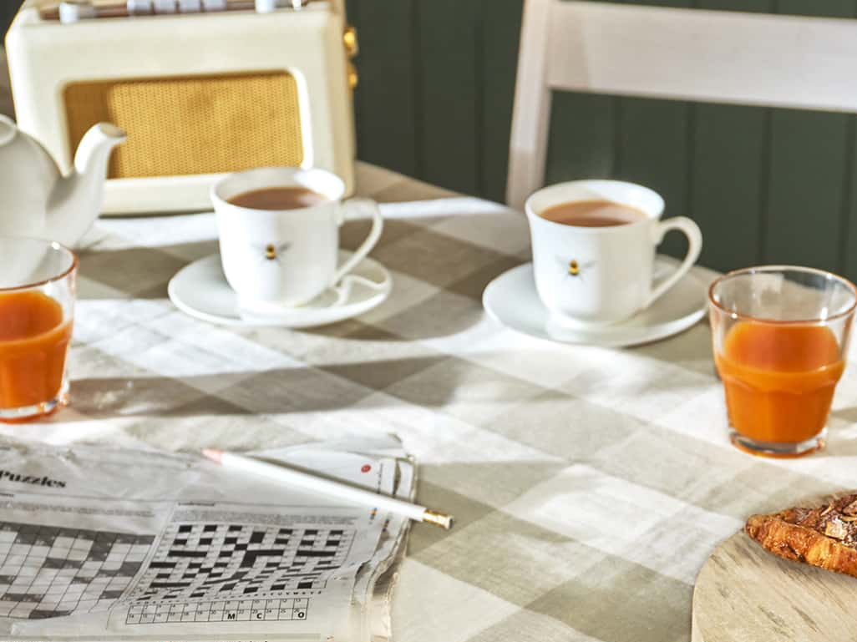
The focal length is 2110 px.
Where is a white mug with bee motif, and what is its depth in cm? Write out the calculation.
Location: (601, 250)
Opposite edges: (533, 250), (700, 250)
Apparent size = 700 - 533 = 167 px
Actual size ≈ 11.0 cm
Distance from the camera = focal length × actual size / apparent size = 2110 × 11.0 / 167 = 139.0 cm
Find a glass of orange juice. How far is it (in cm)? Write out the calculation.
Location: (780, 352)
Opposite edges: (773, 455), (786, 266)
Apparent size = √((786 - 773)² + (455 - 266)²) = 189 px
Actual size ≈ 11.2 cm
Distance from the camera = focal length × actual size / apparent size = 2110 × 11.2 / 189 = 125.0 cm
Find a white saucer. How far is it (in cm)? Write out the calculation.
Location: (635, 331)
Opposite edges: (484, 309), (705, 312)
Apparent size = √((705 - 484)² + (312 - 309)²) = 221 px
Actual size ≈ 14.9 cm
Distance from the camera = focal length × actual size / apparent size = 2110 × 14.9 / 221 = 142.3 cm
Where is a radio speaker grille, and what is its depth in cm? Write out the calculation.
Location: (191, 121)
Opposite edges: (67, 119), (300, 123)
Apparent size = √((300 - 67)² + (123 - 119)²) = 233 px
Actual size ≈ 17.4 cm
Distance from the camera = focal length × actual size / apparent size = 2110 × 17.4 / 233 = 157.6 cm
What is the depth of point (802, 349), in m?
1.241
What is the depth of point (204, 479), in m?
1.225
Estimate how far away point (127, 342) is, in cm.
140.6
